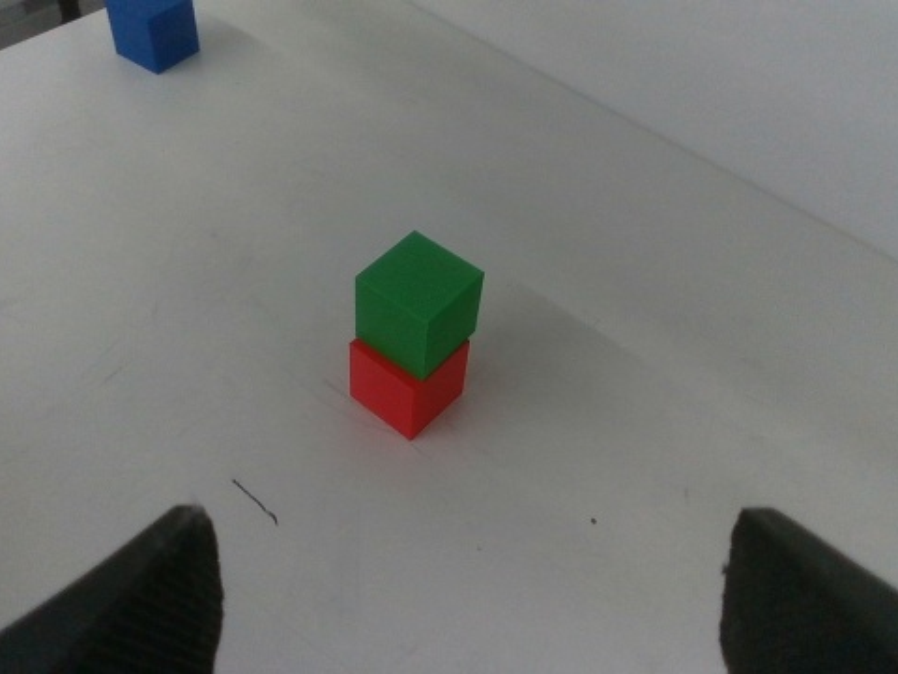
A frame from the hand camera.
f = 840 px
Give the distance from the end effector fingertips to the red cube located at (406, 399). [centimeters]
Answer:
35.3
Where is the green cube located at (420, 283) left-right relative to the gripper fingers, and how far, in centimeters?
Answer:
1.2 left
Compute the distance along the gripper's forward axis from the finger tips to the green cube located at (420, 283). [centimeters]
Answer:
31.5
